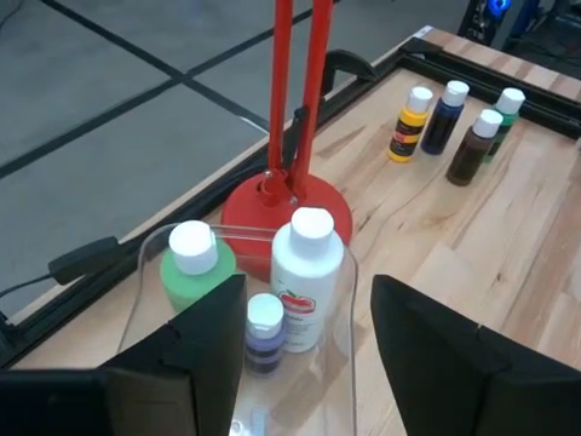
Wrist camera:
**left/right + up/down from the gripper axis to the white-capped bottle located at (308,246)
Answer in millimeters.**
6 mm to the right, 45 mm down

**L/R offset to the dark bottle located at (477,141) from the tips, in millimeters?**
222 mm to the right

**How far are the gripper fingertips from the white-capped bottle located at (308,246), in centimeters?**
14.1 cm

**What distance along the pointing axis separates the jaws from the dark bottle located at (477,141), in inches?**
14.7 in

